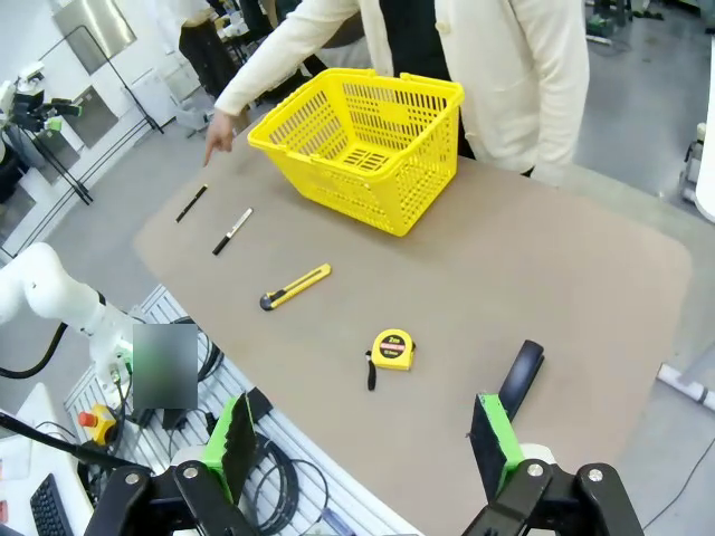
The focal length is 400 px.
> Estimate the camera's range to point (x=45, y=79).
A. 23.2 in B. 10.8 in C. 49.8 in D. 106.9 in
D.
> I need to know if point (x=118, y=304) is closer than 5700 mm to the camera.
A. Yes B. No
A.
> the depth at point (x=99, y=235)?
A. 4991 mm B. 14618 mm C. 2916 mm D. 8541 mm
C.
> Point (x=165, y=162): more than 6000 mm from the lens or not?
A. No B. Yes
A.
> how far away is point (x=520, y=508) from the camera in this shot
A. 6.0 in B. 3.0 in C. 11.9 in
B.
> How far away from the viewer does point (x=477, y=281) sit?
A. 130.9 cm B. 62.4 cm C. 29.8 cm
B.
